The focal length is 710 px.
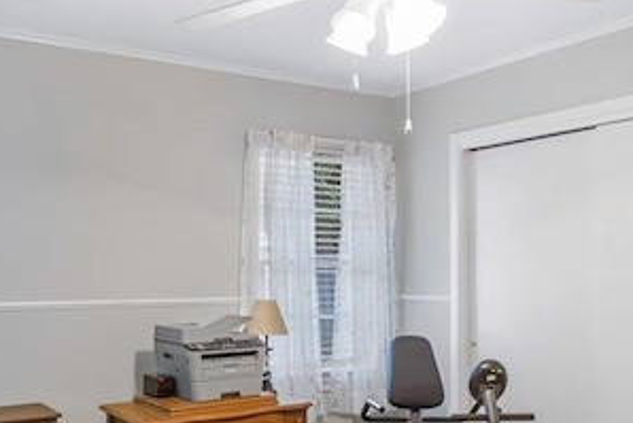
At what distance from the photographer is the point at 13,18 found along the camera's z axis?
10.5ft

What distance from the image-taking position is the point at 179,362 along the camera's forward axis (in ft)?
10.9

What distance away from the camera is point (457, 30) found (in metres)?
3.65

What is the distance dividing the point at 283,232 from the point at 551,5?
1.77 m

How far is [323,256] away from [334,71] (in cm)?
109

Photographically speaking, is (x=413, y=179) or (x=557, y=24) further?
(x=413, y=179)

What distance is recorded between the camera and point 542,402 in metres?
3.91

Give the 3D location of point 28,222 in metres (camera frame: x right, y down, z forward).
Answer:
(-1.41, 0.05, 3.34)

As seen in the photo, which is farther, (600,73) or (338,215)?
(338,215)

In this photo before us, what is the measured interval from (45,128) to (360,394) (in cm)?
240

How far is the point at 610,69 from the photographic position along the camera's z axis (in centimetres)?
366

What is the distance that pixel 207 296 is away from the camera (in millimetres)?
3911

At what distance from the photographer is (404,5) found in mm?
2092

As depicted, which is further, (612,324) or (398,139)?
(398,139)

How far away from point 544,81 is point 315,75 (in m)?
1.26

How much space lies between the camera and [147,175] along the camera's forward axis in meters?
3.75

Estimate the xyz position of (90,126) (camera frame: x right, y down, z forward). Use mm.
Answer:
(-1165, -434, 3576)

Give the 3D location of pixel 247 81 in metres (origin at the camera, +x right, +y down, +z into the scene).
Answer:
(-0.41, -0.74, 4.18)

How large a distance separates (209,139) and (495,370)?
1.94m

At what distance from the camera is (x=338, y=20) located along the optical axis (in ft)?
7.14

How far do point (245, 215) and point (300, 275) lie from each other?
0.49 metres
